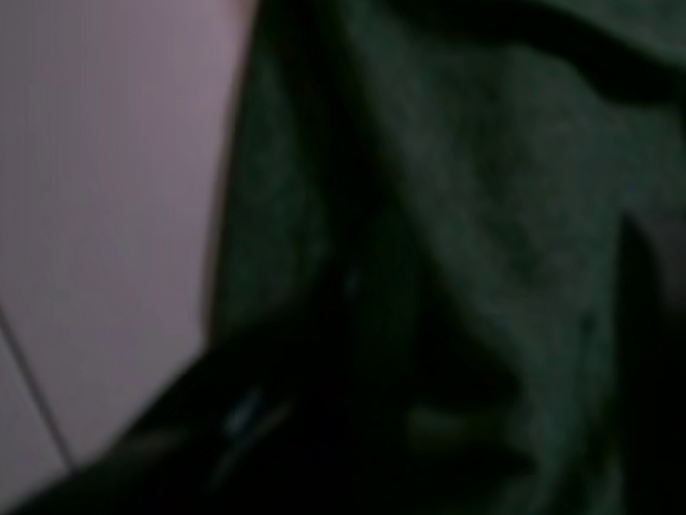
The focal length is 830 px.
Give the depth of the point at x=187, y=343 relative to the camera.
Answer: I'd estimate 171 mm.
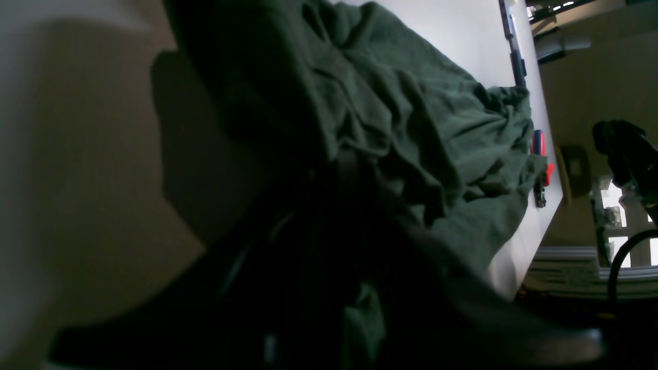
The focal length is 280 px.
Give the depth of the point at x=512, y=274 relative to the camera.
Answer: I'd estimate 376 mm.
